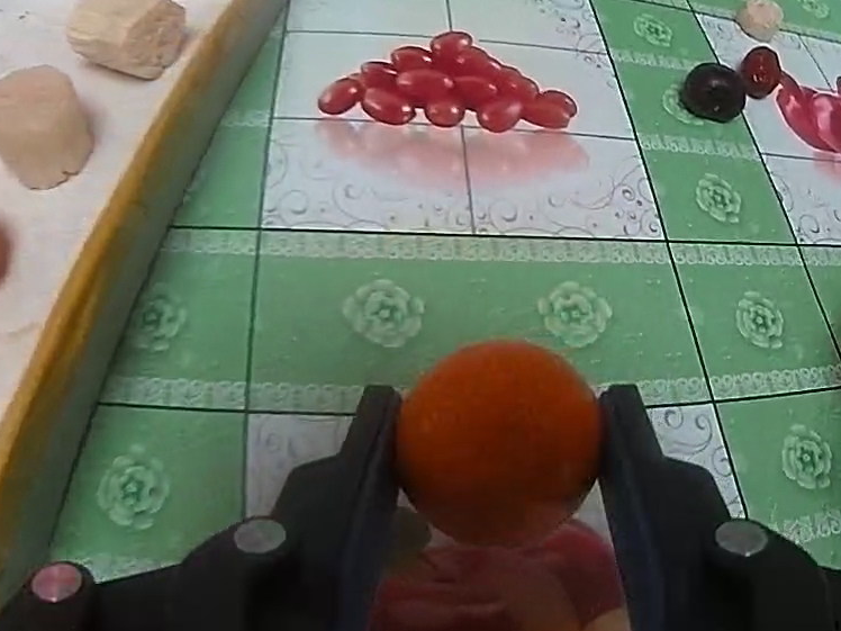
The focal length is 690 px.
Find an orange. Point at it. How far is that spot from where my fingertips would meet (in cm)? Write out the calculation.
Where the fingertips would meet: at (494, 406), depth ≈ 13.1 cm
Orange: at (497, 433), depth ≈ 9.8 cm
Forward = object depth - fingertip depth = 9.8 - 13.1 = -3.3 cm
Right of the fingertips ≈ 0.0 cm
Down from the fingertips ≈ -0.4 cm
Total distance = √(forward² + right² + down²) = √((-3.3)² + 0.0² + (-0.4)²) = 3.3 cm
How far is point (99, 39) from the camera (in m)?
0.202
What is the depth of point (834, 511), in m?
0.182
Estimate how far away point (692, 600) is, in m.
0.068
